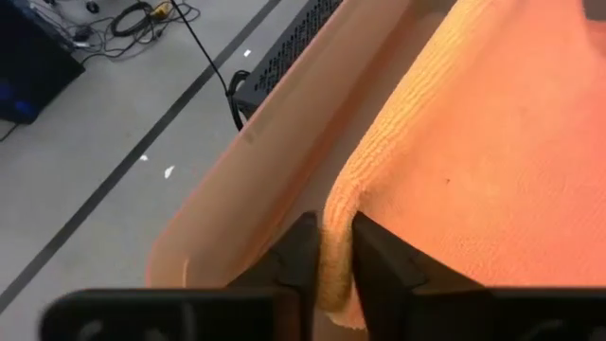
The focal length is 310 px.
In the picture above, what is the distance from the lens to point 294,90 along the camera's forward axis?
0.15m

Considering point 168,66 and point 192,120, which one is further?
point 168,66

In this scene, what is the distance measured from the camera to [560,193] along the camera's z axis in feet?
0.46

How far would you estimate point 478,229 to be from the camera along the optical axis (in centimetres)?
13.5

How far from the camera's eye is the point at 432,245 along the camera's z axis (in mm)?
130

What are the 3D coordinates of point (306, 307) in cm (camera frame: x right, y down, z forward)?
(0.0, 2.8, 6.3)

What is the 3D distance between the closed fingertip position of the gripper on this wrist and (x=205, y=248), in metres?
0.06

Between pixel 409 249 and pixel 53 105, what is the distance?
2.21 metres

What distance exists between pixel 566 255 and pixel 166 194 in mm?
1297

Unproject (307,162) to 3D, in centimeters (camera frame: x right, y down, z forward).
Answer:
(0.1, -0.7, 18.3)

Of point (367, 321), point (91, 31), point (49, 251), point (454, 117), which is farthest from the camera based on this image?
point (91, 31)

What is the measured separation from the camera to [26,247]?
1.27 m

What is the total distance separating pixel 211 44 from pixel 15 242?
1264mm

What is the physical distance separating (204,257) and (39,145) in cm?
197.5

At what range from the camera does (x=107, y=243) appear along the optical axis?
46.92 inches

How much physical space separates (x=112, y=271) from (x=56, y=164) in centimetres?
72.9

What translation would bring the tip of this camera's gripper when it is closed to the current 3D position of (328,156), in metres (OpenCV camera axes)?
(0.003, -0.030, 0.076)

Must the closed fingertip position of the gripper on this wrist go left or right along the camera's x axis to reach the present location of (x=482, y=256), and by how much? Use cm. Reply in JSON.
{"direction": "right", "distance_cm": 6.6}

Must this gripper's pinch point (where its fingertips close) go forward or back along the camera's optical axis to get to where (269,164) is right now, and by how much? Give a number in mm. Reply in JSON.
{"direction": "forward", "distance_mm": 44}

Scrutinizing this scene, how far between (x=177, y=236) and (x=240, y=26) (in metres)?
1.74

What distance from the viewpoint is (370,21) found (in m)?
0.18

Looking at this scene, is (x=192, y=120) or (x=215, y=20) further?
(x=215, y=20)

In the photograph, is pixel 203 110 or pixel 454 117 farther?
pixel 203 110

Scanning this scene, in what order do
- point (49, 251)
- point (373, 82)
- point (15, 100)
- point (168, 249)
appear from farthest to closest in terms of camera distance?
point (15, 100) > point (49, 251) > point (373, 82) > point (168, 249)

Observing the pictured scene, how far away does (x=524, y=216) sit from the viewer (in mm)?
138

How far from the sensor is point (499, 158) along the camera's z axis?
0.483 ft

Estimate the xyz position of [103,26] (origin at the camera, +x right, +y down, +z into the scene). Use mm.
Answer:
(-1316, -960, 1977)
